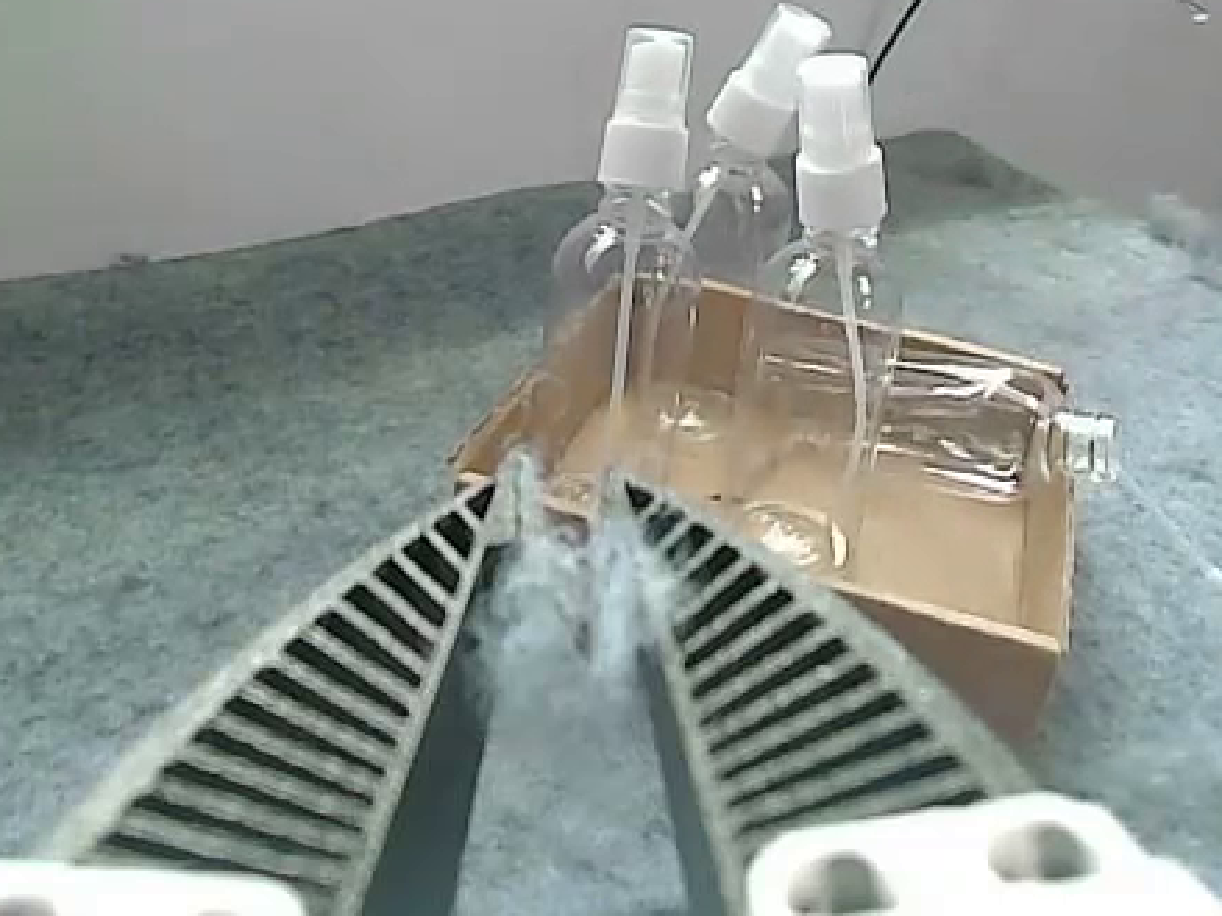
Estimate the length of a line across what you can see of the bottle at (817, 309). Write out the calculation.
True size ≈ 3.9 cm
Edges: (753, 300), (897, 320)
Size in pixels = √((897 − 753)² + (320 − 300)²) = 145 px
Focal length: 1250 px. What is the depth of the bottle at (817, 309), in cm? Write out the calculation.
Depth = focal length × true size / size in pixels = 1250 × 3.9 / 145 = 33.6 cm
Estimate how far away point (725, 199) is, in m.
0.387
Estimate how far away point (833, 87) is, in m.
0.315
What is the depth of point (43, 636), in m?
0.314
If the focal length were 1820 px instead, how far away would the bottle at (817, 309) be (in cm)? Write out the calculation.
Depth = focal length × true size / size in pixels = 1820 × 3.9 / 145 = 49.0 cm
